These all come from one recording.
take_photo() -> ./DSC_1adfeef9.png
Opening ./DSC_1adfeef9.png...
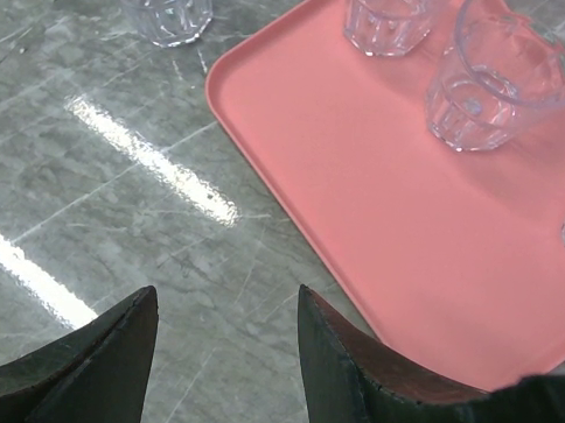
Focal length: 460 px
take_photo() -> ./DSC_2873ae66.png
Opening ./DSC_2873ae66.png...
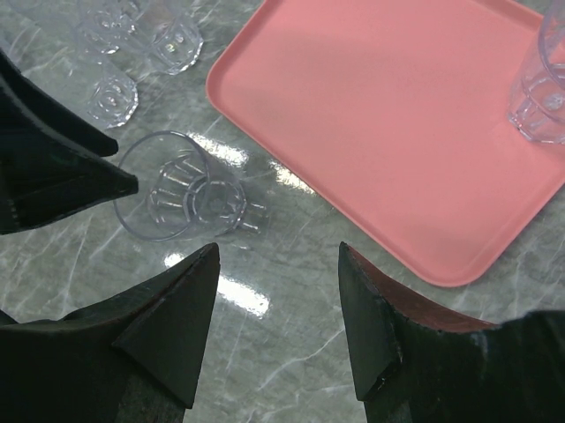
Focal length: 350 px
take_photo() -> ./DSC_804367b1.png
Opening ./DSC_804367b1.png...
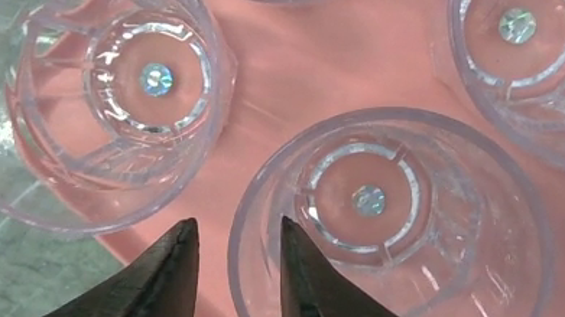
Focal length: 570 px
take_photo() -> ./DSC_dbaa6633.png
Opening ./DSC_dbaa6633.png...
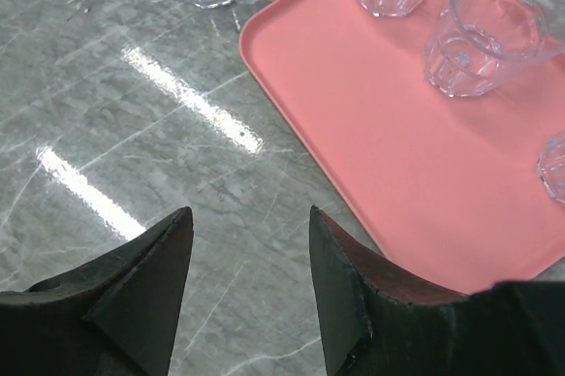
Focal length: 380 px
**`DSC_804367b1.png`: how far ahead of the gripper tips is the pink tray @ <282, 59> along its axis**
9.8 cm

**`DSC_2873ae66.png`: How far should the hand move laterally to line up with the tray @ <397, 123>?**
right by 9.8 cm

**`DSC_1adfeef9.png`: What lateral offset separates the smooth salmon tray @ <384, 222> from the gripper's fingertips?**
right by 10.5 cm

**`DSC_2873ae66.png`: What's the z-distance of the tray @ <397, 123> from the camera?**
30.1 cm

